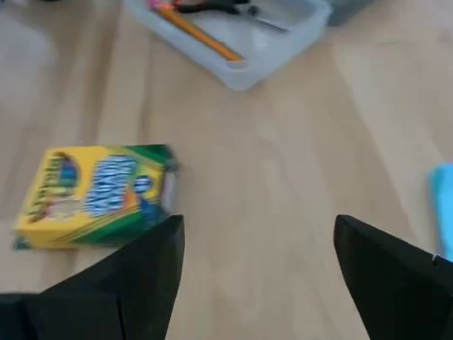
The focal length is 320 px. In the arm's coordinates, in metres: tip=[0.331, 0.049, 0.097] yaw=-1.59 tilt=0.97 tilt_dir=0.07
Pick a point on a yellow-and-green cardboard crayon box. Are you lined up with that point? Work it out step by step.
Yellow-and-green cardboard crayon box: at (100, 196)
Spot straight below the gripper: (266, 302)
Error right in the picture: about -0.110 m
Error up in the picture: about 0.066 m
Picture right, in the arm's axes = (cos(yaw), sin(yaw)) = (cos(-1.59), sin(-1.59)) = (-0.019, -1.000)
Picture up, in the arm's axes = (-sin(yaw), cos(yaw)) = (1.000, -0.019)
Move = error right * picture right + error up * picture up = -0.110 * (-0.019, -1.000) + 0.066 * (1.000, -0.019) = (0.068, 0.109) m
New position = tip + move = (0.331, 0.049) + (0.068, 0.109) = (0.399, 0.158) m
Distance to move = sqrt(0.068^2 + 0.109^2) = 0.128 m
Lined up (within 0.02 m)? 0.128 >= 0.02, so no
